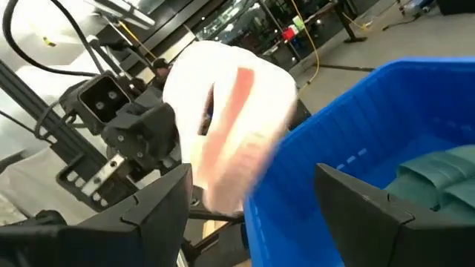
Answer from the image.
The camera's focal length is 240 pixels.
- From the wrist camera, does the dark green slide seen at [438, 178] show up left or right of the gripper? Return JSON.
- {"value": "right"}
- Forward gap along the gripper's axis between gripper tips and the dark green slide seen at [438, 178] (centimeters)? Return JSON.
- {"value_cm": 25}
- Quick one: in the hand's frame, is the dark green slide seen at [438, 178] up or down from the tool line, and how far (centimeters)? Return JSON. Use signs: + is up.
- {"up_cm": -16}
